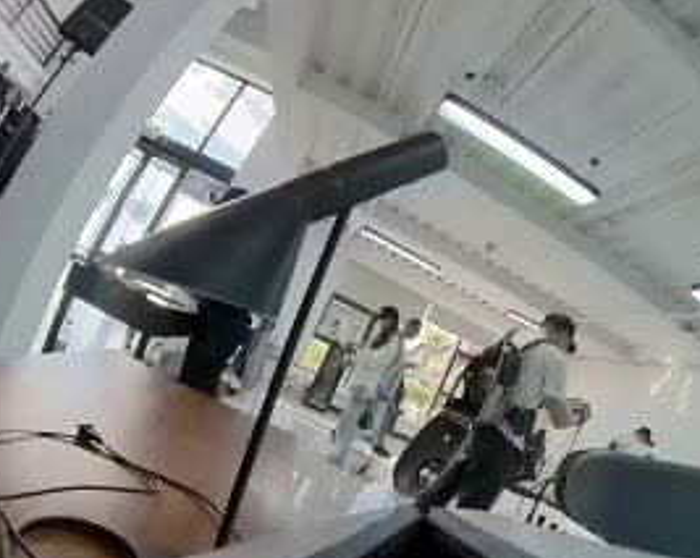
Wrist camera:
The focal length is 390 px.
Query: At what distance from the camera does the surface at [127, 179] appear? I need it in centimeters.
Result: It's 692.4 centimeters away.
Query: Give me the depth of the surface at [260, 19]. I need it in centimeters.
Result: Estimated at 625.2 centimeters.
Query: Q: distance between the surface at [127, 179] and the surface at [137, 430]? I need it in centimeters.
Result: It's about 754.2 centimeters.
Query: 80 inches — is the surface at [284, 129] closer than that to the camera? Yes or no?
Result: no
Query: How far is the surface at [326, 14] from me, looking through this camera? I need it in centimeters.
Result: Approximately 250.1 centimeters.
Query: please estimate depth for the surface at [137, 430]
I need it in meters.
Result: I'd estimate 0.686 meters.
